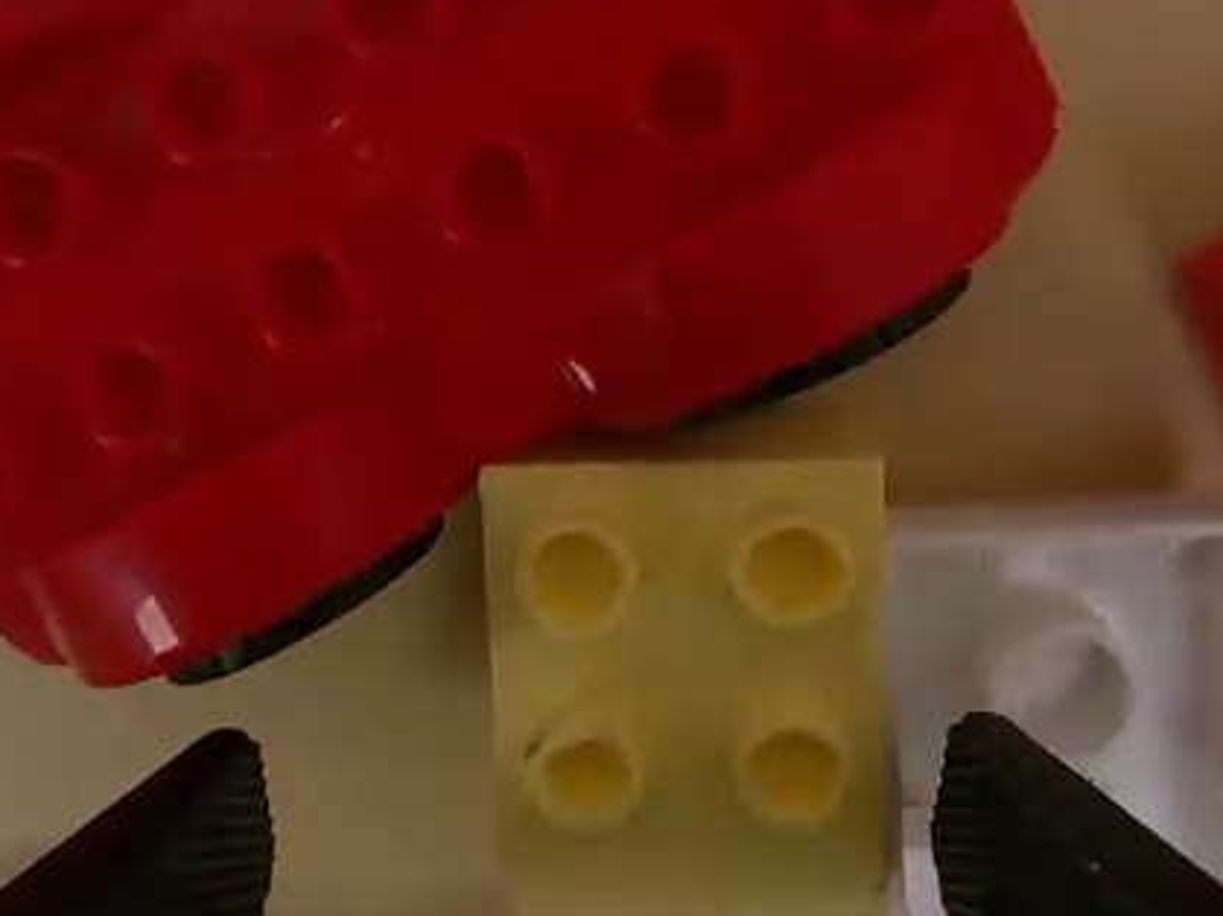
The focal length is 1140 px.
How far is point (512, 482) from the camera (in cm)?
9.0
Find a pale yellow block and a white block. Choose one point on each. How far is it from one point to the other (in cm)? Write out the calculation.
Pale yellow block: pixel (687, 684), depth ≈ 9.1 cm
White block: pixel (1104, 625), depth ≈ 10.3 cm
Difference across the image ≈ 3.9 cm
Depth difference = 10.3 − 9.1 = 1.2 cm
Total distance = √(difference across the image² + depth difference²) = √(3.9² + 1.2²) = 4.1 cm
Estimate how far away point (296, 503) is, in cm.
8.6
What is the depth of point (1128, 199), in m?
0.10
